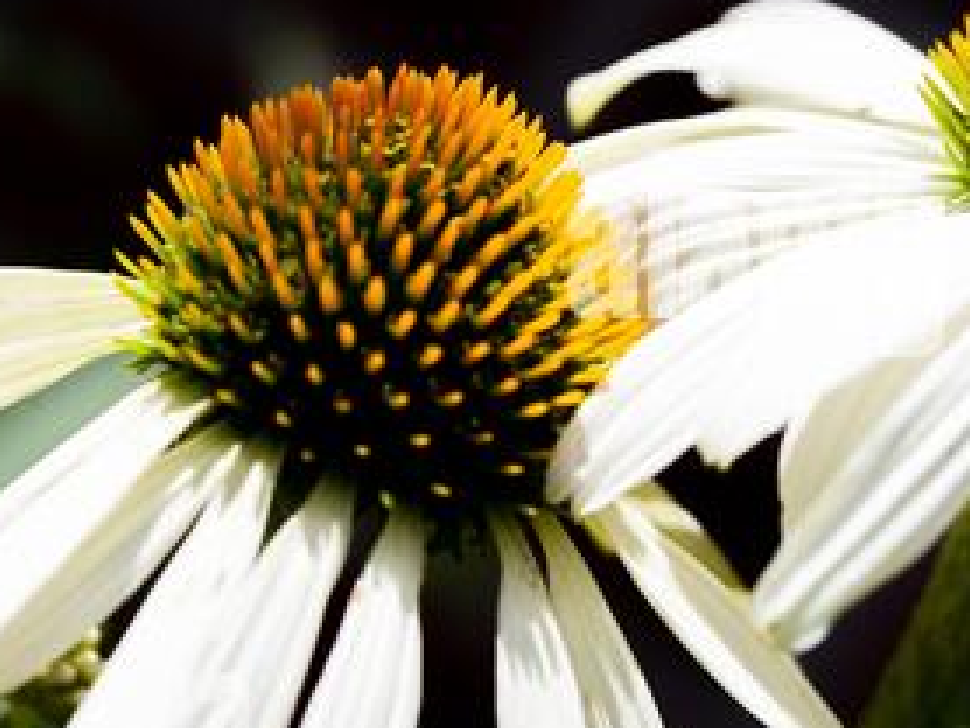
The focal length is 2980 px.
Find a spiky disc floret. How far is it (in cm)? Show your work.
Position in the image: (386, 288)
Endpoints: (152, 197), (604, 372)
Size in the image = √((604 - 152)² + (372 - 197)²) = 485 px
Real size ≈ 3.3 cm
Depth = focal length × real size / size in the image = 2980 × 3.3 / 485 = 20.3 cm
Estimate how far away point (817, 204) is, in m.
0.21
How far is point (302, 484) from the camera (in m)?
0.20
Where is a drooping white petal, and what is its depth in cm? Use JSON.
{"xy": [779, 344], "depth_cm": 19.1}
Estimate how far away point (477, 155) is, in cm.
20.7
